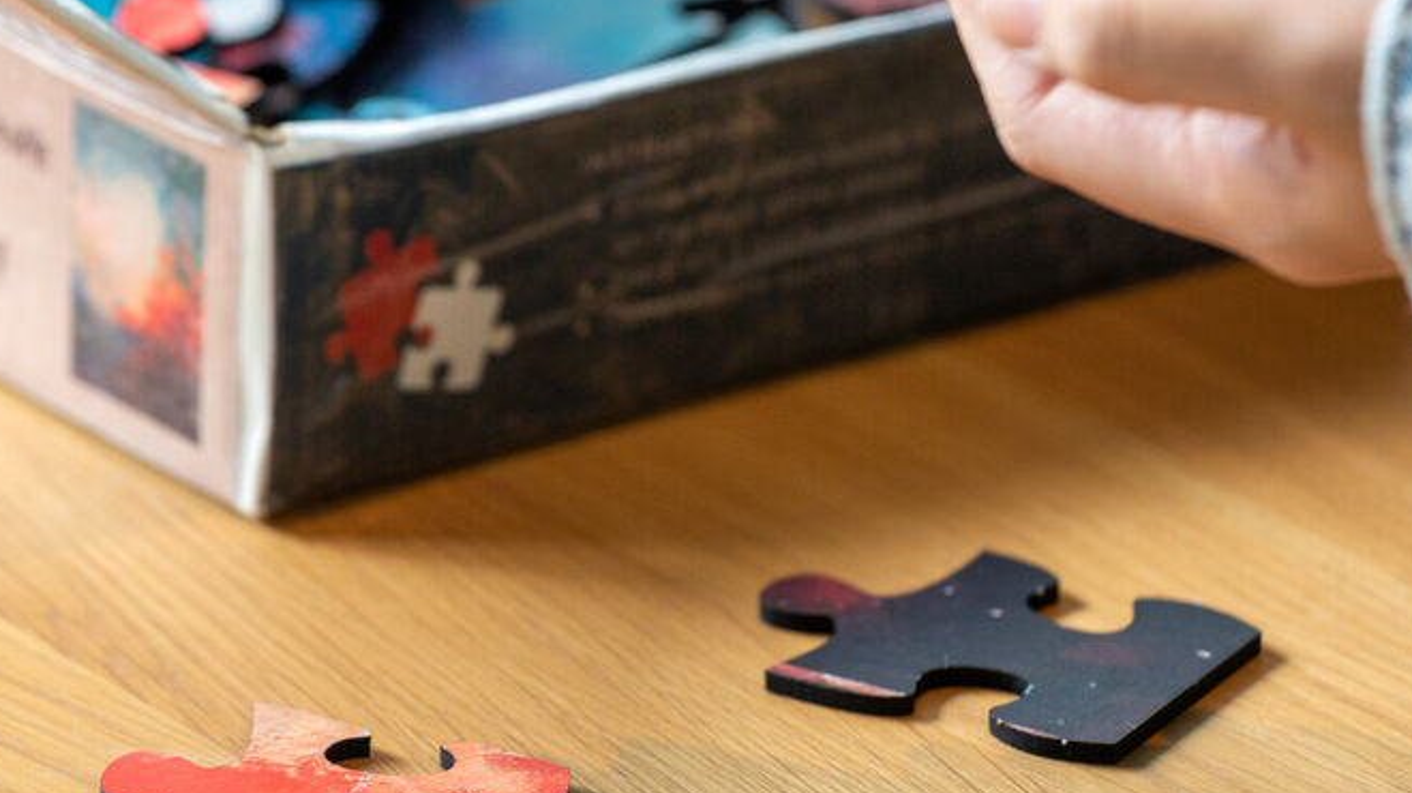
If you measured the dark blue puzzle piece located at 1008,654 with a tape, what would you get along its longest side? In cm, please.
Answer: Roughly 6.1 cm.
